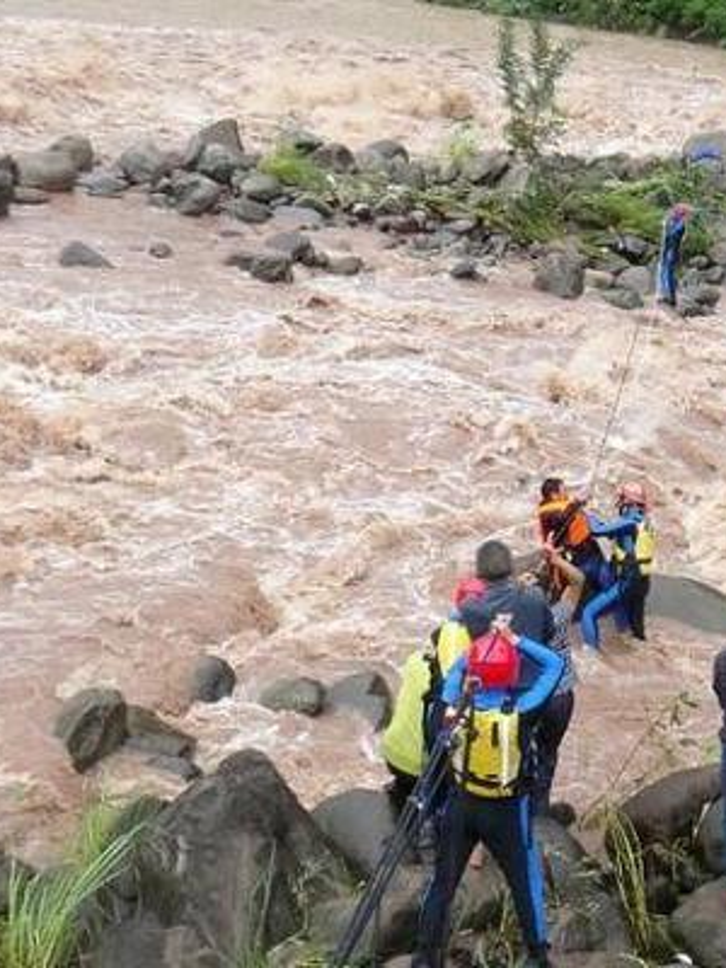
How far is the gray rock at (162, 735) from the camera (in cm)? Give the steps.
Opposite edges: (127, 723), (197, 748)
Real size ~ 38.2 cm
Size in the image = sqrt((197 - 127)**2 + (748 - 723)**2) = 74 px
Focal length ~ 1450 px
Depth = focal length * real size / size in the image = 1450 * 38.2 / 74 = 748.5 cm
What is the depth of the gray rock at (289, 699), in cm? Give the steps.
Opposite edges: (261, 693), (327, 704)
Real size ~ 37.1 cm
Size in the image = sqrt((327 - 261)**2 + (704 - 693)**2) = 67 px
Depth = focal length * real size / size in the image = 1450 * 37.1 / 67 = 802.9 cm
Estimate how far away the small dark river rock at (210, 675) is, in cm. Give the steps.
Opposite edges: (213, 654), (213, 703)
Real size ~ 26.9 cm
Size in the image = 703 - 654 = 49 px
Depth = focal length * real size / size in the image = 1450 * 26.9 / 49 = 796.0 cm
